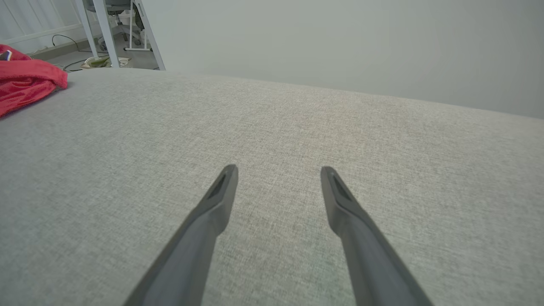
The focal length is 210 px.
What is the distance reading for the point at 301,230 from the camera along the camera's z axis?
0.12 meters

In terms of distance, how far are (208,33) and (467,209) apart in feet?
2.15

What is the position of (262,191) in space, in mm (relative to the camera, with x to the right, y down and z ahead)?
(-6, 28, 143)

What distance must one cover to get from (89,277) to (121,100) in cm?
24.0

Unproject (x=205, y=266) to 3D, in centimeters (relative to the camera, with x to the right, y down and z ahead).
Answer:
(-2.2, 3.8, 6.8)

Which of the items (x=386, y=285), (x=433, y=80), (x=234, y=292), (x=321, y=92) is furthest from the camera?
(x=433, y=80)

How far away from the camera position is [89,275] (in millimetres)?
108

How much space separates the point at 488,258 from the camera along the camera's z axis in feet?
0.34

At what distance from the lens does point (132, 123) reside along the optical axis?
22.4cm

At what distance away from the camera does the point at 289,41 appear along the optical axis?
1.604 feet

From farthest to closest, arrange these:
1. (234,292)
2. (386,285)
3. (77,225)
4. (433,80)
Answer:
(433,80), (77,225), (234,292), (386,285)

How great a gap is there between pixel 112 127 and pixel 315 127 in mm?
215

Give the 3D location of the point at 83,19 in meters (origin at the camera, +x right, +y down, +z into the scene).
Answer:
(-1.286, -0.902, 1.348)

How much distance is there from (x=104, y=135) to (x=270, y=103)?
0.18m

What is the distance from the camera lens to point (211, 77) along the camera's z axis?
35.1 cm

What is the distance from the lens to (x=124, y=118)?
9.23 inches

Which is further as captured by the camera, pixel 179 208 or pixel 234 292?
pixel 179 208

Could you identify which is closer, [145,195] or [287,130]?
[145,195]

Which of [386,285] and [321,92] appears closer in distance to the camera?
[386,285]

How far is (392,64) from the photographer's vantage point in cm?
42.3

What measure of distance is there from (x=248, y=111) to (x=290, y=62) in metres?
0.34

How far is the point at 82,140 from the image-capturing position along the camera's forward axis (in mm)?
204

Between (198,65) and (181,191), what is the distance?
0.62 m
